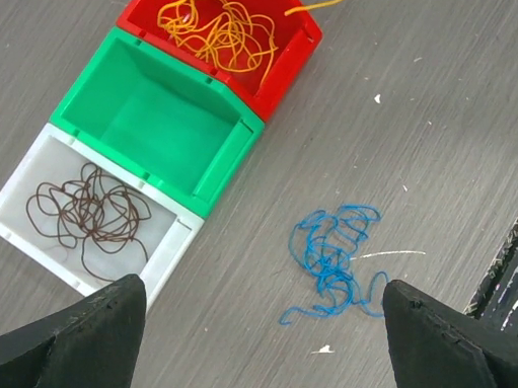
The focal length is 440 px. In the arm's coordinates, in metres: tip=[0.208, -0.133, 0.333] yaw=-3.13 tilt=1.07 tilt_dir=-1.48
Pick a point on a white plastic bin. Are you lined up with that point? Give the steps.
White plastic bin: at (59, 154)
Spot straight below the gripper: (305, 305)
Gap right in the picture: about -0.254 m
Gap up in the picture: about 0.155 m
Picture right, in the arm's axes = (cos(yaw), sin(yaw)) = (cos(-3.13), sin(-3.13)) = (-1.000, -0.012)
Picture up, in the arm's axes = (-sin(yaw), cos(yaw)) = (0.012, -1.000)
Move = gap right * picture right + gap up * picture up = -0.254 * (-1.000, -0.012) + 0.155 * (0.012, -1.000) = (0.256, -0.152) m
New position = tip + move = (0.208, -0.133) + (0.256, -0.152) = (0.464, -0.285) m
Length of the move = sqrt(0.256^2 + (-0.152)^2) = 0.298 m
Lined up (within 0.02 m)? 0.298 >= 0.02, so no
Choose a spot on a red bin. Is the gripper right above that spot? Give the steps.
Red bin: at (134, 22)
Spot straight below the gripper: (305, 305)
Gap right in the picture: about -0.173 m
Gap up in the picture: about 0.291 m
Picture right, in the arm's axes = (cos(yaw), sin(yaw)) = (cos(-3.13), sin(-3.13)) = (-1.000, -0.012)
Picture up, in the arm's axes = (-sin(yaw), cos(yaw)) = (0.012, -1.000)
Move = gap right * picture right + gap up * picture up = -0.173 * (-1.000, -0.012) + 0.291 * (0.012, -1.000) = (0.176, -0.289) m
New position = tip + move = (0.208, -0.133) + (0.176, -0.289) = (0.384, -0.422) m
Length of the move = sqrt(0.176^2 + (-0.289)^2) = 0.338 m
Lined up (within 0.02 m)? 0.338 >= 0.02, so no
